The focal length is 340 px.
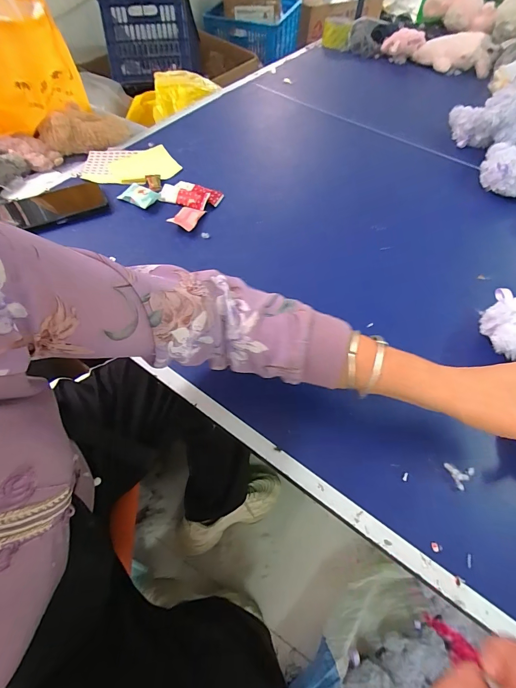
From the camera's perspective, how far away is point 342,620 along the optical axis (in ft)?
2.204

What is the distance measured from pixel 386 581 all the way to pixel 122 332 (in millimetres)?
833

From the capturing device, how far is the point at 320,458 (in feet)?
1.272

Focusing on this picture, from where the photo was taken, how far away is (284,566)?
2.586 feet

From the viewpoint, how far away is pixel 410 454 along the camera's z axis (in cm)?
39.1

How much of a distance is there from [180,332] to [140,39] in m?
1.463

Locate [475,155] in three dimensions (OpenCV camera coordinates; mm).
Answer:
(494, -429, 733)

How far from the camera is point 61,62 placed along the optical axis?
1.956 ft

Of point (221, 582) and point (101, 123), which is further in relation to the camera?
point (221, 582)

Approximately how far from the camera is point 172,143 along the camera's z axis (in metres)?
0.682

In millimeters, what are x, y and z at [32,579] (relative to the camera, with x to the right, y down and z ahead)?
(-174, 180, 273)

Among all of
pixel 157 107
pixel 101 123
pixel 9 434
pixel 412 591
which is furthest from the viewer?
pixel 157 107

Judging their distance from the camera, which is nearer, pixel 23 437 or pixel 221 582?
pixel 23 437

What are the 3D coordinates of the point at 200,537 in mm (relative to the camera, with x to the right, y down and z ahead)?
(-122, 408, 740)

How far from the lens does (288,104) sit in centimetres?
80.6

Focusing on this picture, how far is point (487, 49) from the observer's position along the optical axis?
0.908 m

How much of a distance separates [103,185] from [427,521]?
69.5 cm

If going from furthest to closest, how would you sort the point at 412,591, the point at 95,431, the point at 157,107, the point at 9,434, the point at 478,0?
the point at 478,0, the point at 157,107, the point at 412,591, the point at 95,431, the point at 9,434

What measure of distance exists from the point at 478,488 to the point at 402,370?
0.184 metres

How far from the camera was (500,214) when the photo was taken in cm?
63.3

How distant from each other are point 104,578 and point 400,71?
4.376 feet

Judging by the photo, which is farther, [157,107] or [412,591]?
[157,107]

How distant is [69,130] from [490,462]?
0.859 m
